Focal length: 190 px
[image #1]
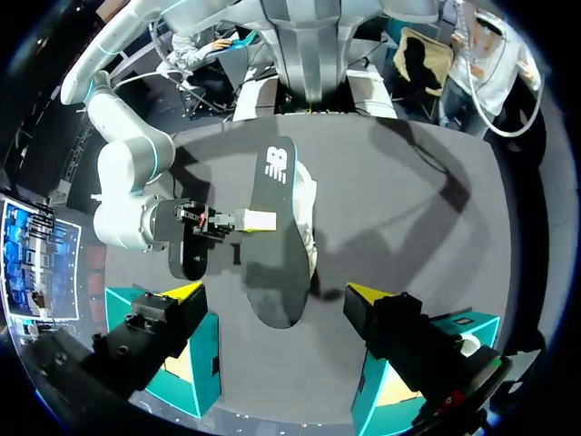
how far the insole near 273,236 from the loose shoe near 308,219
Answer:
6.3 in
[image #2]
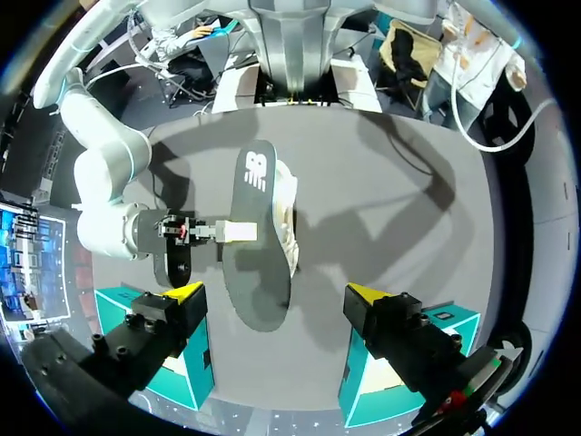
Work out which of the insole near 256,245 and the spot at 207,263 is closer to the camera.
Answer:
the insole near 256,245
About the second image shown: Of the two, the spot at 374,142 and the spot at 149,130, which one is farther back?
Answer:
the spot at 149,130
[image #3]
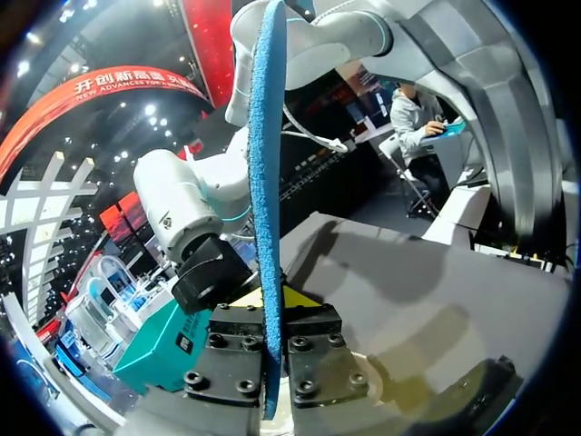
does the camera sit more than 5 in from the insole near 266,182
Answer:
nope
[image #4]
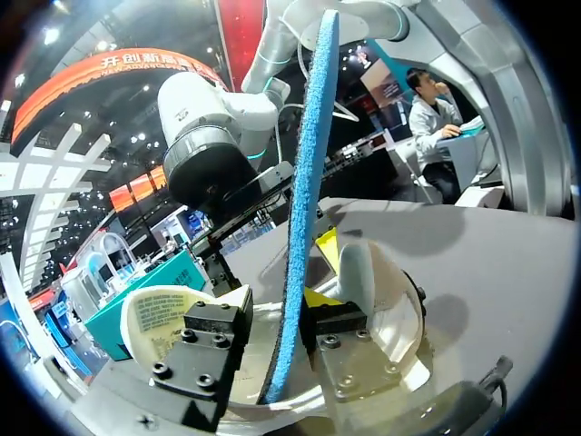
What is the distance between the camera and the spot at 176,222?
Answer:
215.0 in
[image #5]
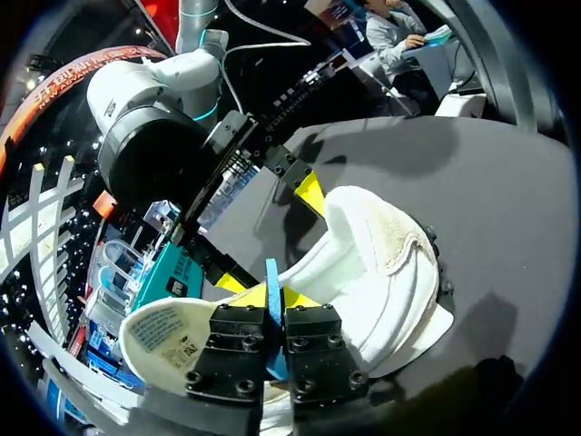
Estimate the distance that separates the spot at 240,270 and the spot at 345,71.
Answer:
117.0 in
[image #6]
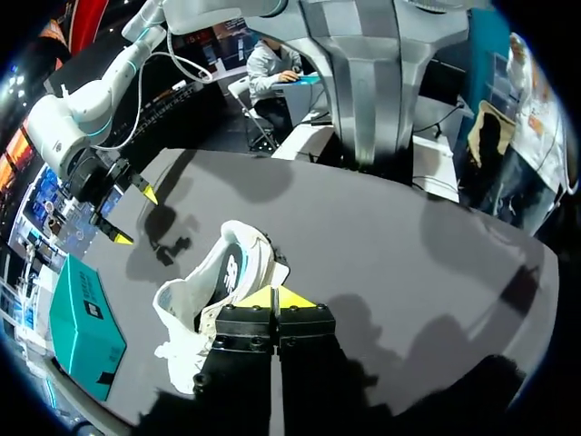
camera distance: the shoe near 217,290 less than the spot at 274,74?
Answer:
yep
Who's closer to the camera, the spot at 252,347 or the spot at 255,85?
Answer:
the spot at 252,347
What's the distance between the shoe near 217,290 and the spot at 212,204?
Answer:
9.5 in
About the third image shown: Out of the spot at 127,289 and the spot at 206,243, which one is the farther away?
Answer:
the spot at 127,289
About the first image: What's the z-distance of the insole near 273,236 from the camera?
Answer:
9.4 in
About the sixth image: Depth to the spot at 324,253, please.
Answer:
12.0 in
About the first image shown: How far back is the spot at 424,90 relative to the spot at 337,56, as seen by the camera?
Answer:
19.2 in
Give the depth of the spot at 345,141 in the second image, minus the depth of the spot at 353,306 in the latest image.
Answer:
9.8 in
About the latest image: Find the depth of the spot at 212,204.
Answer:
17.4 in
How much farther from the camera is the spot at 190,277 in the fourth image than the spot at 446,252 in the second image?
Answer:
5.2 in
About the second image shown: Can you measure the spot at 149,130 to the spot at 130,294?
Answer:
23.7 in
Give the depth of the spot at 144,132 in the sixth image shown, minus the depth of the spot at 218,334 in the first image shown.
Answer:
49.4 in
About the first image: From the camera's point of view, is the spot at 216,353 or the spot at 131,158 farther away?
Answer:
the spot at 216,353
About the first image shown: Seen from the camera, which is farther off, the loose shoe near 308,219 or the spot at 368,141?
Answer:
the spot at 368,141
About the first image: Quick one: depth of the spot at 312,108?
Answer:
33.5 in
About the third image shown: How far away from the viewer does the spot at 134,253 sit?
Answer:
182.7 in
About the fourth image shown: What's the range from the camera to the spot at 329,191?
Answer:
91.5 in
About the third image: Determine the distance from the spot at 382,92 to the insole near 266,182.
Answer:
98.7 in
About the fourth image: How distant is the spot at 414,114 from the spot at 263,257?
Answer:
52.6 in
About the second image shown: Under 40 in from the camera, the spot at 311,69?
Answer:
yep
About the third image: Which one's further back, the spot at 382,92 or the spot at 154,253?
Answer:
the spot at 154,253
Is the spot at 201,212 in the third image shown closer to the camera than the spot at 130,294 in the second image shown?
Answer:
yep
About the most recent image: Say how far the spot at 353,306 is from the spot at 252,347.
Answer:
8.8 in
